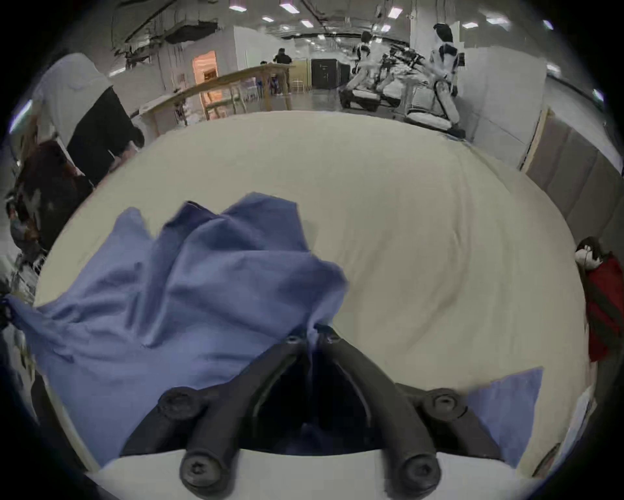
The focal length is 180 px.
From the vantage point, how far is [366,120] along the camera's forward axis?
1.506ft

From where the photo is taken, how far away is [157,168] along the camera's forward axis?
0.330 meters

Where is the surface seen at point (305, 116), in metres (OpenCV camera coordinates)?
(-0.022, -0.426, 0.489)

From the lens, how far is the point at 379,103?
237.1 cm

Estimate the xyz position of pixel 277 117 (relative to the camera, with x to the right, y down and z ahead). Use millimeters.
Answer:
(-118, -446, 508)

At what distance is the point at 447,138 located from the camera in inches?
17.22

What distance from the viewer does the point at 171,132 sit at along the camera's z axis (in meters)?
0.702

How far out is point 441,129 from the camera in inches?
50.72

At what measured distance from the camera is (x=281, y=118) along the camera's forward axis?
0.486 metres

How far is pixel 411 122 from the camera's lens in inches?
56.92

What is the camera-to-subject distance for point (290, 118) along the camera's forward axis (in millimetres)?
479

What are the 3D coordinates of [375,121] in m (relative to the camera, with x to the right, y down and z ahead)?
(0.197, -0.399, 0.461)
